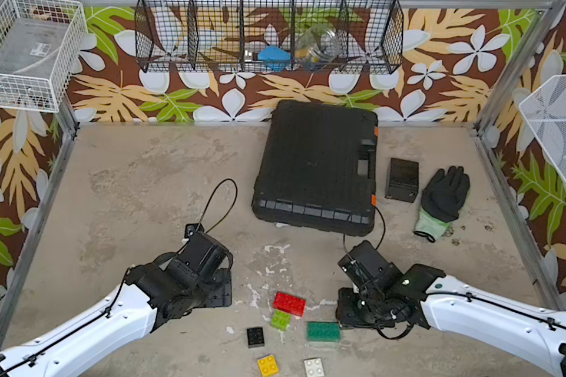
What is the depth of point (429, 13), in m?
1.000
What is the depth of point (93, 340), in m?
0.493
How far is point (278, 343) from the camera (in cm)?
85.7
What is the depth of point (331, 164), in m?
1.040
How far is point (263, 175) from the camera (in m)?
1.049
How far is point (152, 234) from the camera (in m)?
1.022
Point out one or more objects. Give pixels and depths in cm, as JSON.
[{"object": "red lego brick", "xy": [291, 304], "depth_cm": 88.4}, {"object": "black lego brick", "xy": [255, 337], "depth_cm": 84.5}, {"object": "white lego brick", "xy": [314, 371], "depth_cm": 80.4}, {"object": "small black box", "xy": [403, 186], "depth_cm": 104.7}, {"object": "black wire basket", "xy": [218, 25], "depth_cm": 97.7}, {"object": "black work glove", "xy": [442, 198], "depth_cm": 105.5}]
